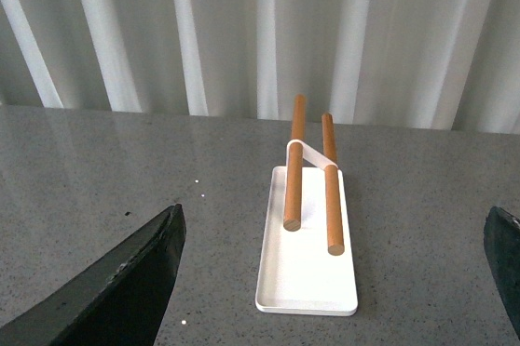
1. What is the remaining forward travel for the fingers to reach the white tray near column 303, row 281?
19.6 centimeters
2. sideways and vertical correction to aim the gripper at the white tray near column 303, row 281?
left 0.3 centimeters, down 26.1 centimeters
